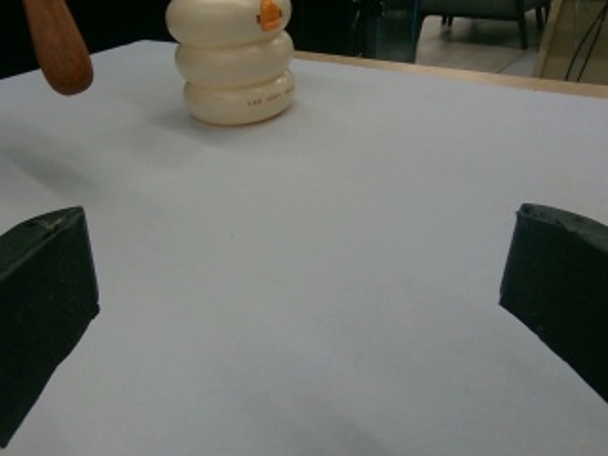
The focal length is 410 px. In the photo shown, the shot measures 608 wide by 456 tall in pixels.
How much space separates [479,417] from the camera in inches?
5.64

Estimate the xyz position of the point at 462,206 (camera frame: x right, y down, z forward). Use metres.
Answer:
(0.090, -0.012, 0.244)

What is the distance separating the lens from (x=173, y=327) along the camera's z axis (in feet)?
0.586

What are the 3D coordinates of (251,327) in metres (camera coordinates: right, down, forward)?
(-0.023, 0.043, 0.177)

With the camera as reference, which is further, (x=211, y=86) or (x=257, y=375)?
(x=211, y=86)

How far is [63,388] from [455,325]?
16.0 cm

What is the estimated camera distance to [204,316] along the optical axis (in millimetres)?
184

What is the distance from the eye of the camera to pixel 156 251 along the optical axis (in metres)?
0.223

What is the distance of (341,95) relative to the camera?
0.405 m

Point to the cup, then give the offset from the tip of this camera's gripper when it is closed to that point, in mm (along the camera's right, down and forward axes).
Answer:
(236, 59), offset (-52, -138, 206)

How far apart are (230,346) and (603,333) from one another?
0.423 feet

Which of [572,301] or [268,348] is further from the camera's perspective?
[268,348]

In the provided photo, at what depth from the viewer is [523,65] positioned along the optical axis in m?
2.653

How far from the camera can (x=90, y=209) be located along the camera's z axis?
26.0 centimetres

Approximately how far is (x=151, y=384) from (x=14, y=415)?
10.1 cm

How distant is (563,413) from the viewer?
0.472 feet

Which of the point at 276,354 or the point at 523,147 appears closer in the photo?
the point at 276,354

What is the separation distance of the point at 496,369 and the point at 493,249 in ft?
0.236
